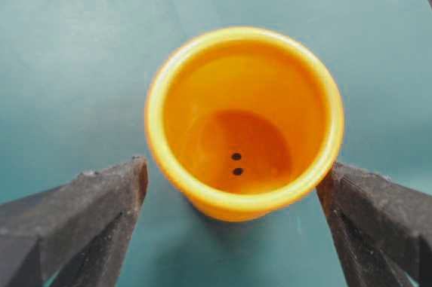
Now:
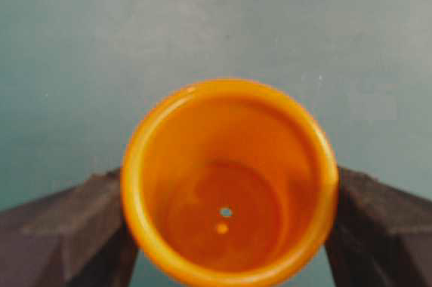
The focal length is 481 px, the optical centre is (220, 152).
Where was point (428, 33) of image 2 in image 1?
out of view
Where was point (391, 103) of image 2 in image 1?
out of view
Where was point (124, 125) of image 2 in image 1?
out of view
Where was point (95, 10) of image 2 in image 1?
out of view
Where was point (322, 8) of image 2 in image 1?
out of view
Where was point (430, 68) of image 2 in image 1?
out of view
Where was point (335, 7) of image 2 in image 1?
out of view
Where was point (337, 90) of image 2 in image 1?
out of view
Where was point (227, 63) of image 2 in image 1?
out of view
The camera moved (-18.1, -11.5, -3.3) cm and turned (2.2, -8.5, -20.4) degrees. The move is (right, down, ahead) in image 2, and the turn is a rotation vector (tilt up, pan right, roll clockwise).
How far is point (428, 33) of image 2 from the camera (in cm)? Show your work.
Same point in image 1: out of view, so can't triangulate
Depth by eye ≈ 30.6 cm
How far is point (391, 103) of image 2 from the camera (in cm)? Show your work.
Same point in image 1: out of view, so can't triangulate
Depth by eye ≈ 28.9 cm
